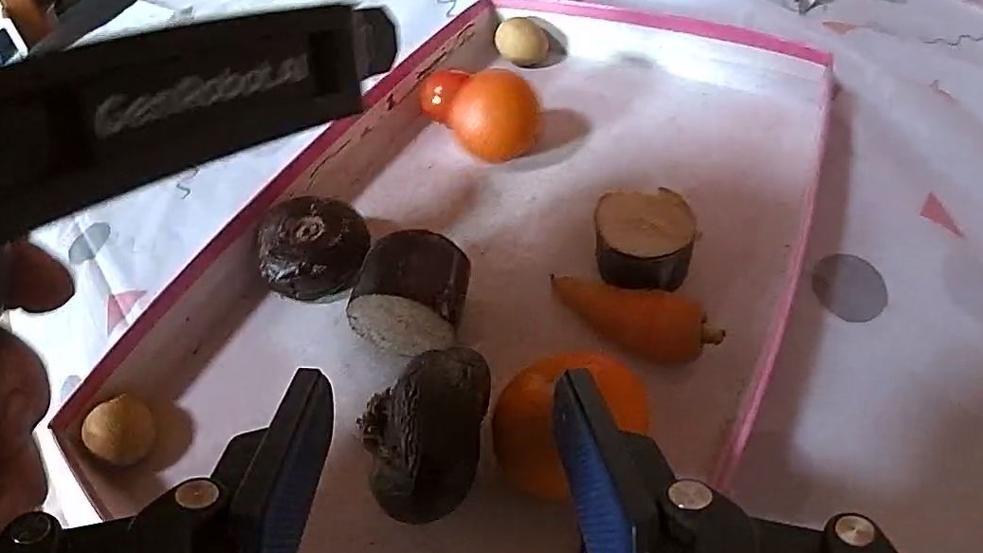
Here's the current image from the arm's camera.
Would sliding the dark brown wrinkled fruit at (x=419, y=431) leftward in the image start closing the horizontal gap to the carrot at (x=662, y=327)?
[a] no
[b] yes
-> a
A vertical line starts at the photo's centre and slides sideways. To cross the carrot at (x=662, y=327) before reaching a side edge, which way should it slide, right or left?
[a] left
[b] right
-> b
